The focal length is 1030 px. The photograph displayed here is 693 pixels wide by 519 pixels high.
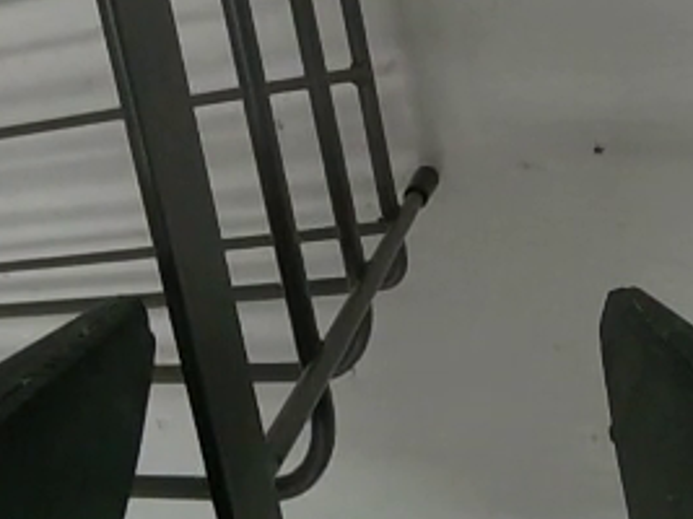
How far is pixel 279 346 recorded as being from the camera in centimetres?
24.3

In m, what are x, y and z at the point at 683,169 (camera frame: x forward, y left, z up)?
(0.190, -0.064, 0.017)

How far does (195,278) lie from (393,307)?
0.105 meters

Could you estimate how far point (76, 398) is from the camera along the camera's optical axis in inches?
4.70

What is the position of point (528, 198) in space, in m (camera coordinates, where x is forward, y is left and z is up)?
(0.205, -0.037, 0.012)

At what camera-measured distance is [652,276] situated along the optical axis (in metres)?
0.200

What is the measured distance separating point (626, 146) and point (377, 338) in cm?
7.1

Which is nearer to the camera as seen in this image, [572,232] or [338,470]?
[572,232]

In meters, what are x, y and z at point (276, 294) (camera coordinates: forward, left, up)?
(0.237, 0.016, -0.008)

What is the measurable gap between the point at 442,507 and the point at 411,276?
0.056 metres

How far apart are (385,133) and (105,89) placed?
0.232ft

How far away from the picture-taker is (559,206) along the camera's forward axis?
20.3 cm

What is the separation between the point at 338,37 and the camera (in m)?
0.210

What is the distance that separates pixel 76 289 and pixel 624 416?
164mm

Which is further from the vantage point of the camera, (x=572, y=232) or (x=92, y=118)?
(x=92, y=118)

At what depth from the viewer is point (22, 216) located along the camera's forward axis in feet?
0.857

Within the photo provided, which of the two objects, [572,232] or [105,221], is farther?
[105,221]

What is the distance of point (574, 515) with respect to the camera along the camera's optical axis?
22.5 cm

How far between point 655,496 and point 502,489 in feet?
0.372

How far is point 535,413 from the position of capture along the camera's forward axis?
220 mm

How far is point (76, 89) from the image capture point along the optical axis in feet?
0.792
